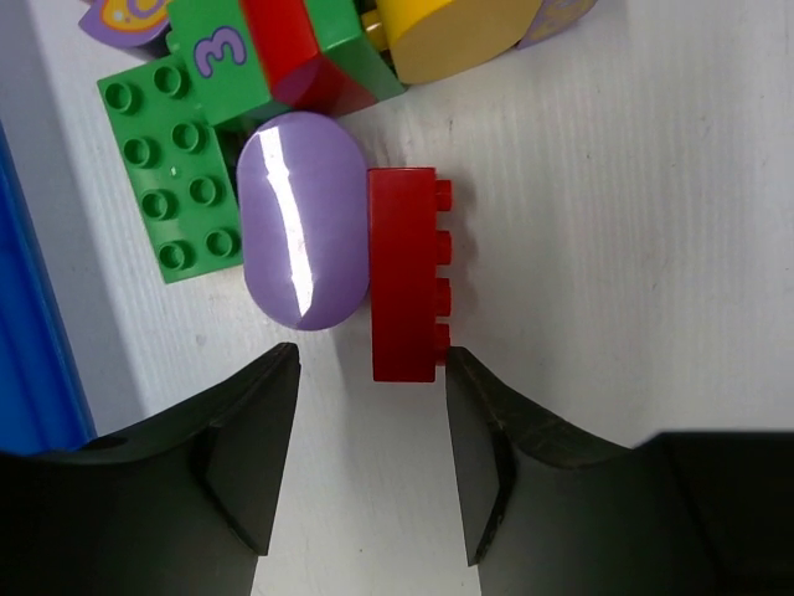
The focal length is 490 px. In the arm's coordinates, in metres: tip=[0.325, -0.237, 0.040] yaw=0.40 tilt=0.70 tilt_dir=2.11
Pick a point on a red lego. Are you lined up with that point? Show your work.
Red lego: pixel (406, 195)
Spot straight below the gripper: (370, 357)
Offset right in the image ≈ 0.011 m
Offset up in the image ≈ 0.049 m
Image right, in the arm's axes = (cos(yaw), sin(yaw)) = (cos(0.40), sin(0.40)) = (0.921, 0.389)
Image up, in the arm's axes = (-sin(yaw), cos(yaw)) = (-0.389, 0.921)
Move = offset right · image right + offset up · image up = 0.011 · (0.921, 0.389) + 0.049 · (-0.389, 0.921) = (-0.009, 0.049) m
New position = tip + move = (0.325, -0.237) + (-0.009, 0.049) = (0.316, -0.188) m
Length of the move = √((-0.009)² + 0.049²) = 0.050 m
Lined up (within 0.02 m)? 0.050 ≥ 0.02, so no
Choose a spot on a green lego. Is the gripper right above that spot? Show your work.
Green lego: pixel (171, 154)
Spot straight below the gripper: (370, 357)
Offset right in the image ≈ -0.060 m
Offset up in the image ≈ 0.061 m
Image right, in the arm's axes = (cos(yaw), sin(yaw)) = (cos(0.40), sin(0.40)) = (0.921, 0.389)
Image up, in the arm's axes = (-sin(yaw), cos(yaw)) = (-0.389, 0.921)
Move = offset right · image right + offset up · image up = -0.060 · (0.921, 0.389) + 0.061 · (-0.389, 0.921) = (-0.079, 0.033) m
New position = tip + move = (0.325, -0.237) + (-0.079, 0.033) = (0.246, -0.204) m
Length of the move = √((-0.079)² + 0.033²) = 0.086 m
Lined up (within 0.02 m)? 0.086 ≥ 0.02, so no
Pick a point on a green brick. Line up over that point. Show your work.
Green brick: pixel (343, 40)
Spot straight below the gripper: (370, 357)
Offset right in the image ≈ -0.001 m
Offset up in the image ≈ 0.081 m
Image right, in the arm's axes = (cos(yaw), sin(yaw)) = (cos(0.40), sin(0.40)) = (0.921, 0.389)
Image up, in the arm's axes = (-sin(yaw), cos(yaw)) = (-0.389, 0.921)
Move = offset right · image right + offset up · image up = -0.001 · (0.921, 0.389) + 0.081 · (-0.389, 0.921) = (-0.032, 0.074) m
New position = tip + move = (0.325, -0.237) + (-0.032, 0.074) = (0.293, -0.163) m
Length of the move = √((-0.032)² + 0.074²) = 0.081 m
Lined up to begin with (within 0.02 m)? 0.081 ≥ 0.02, so no
